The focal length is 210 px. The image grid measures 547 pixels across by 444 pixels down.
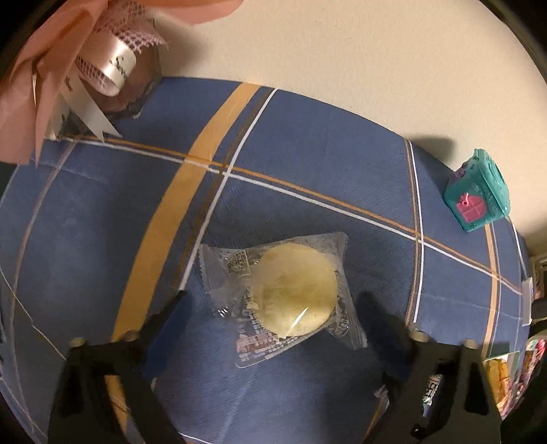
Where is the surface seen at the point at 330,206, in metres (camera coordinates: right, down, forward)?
(0.048, -0.024, 0.172)

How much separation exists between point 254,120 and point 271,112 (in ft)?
0.076

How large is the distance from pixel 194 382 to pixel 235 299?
3.14 inches

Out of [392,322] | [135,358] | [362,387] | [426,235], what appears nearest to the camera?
[135,358]

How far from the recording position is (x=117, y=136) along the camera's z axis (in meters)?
0.171

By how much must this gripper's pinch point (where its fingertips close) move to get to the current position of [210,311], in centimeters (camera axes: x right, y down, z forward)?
(-4.3, 1.9, 0.5)

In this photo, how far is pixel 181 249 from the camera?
0.478 ft

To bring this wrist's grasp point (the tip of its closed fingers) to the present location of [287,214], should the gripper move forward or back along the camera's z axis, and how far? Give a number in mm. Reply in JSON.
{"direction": "forward", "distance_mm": 34}

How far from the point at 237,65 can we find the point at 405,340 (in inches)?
12.06

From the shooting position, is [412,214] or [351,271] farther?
[412,214]

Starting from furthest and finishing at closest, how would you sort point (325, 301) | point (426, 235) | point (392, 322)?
point (426, 235)
point (325, 301)
point (392, 322)

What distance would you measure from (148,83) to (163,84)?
2.5cm

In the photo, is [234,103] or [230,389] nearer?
[230,389]

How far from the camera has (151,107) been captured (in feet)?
0.621

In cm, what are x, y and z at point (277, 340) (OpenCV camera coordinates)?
(0.3, 6.0, 11.0)

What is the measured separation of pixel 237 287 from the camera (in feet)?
0.358

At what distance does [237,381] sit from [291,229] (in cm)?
12.2

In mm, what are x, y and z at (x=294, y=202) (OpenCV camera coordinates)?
(17, -26, 169)

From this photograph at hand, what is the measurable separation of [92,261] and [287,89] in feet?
0.936

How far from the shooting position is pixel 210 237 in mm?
152

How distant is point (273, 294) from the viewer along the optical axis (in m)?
0.104

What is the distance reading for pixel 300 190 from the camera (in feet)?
0.569

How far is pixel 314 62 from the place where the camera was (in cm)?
18.0

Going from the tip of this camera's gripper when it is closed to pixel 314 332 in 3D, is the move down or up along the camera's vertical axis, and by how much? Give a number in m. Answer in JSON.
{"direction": "down", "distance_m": 0.024}

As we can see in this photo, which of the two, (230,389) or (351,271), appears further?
(351,271)

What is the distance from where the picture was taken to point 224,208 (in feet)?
0.526

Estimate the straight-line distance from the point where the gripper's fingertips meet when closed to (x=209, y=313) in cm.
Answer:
4.8
